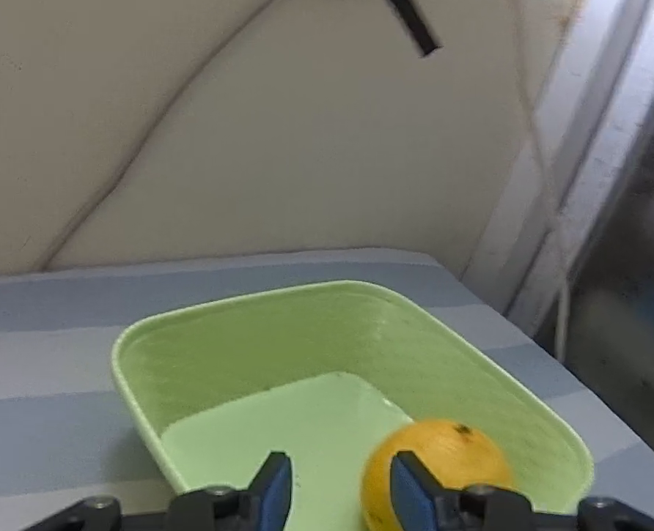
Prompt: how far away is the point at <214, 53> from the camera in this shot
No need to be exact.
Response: around 0.34 metres

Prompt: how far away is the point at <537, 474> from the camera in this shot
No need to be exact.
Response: around 0.24 metres

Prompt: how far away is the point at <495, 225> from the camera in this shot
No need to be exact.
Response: around 0.55 metres

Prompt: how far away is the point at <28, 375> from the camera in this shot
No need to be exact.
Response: around 0.25 metres

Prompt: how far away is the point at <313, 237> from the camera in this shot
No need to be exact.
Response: around 0.46 metres

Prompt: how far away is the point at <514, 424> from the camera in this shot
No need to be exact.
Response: around 0.25 metres

